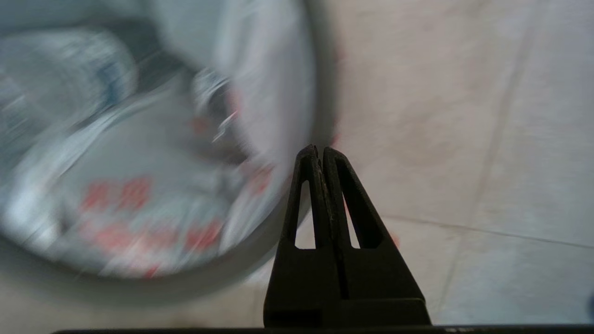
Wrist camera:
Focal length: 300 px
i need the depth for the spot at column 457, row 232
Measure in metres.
0.444
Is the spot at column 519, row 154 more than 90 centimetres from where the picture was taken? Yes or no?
No.
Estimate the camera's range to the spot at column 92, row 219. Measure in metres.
0.171
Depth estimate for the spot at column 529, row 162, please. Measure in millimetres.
400
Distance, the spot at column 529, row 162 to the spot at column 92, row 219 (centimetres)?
49.1
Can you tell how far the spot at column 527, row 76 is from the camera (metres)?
0.364
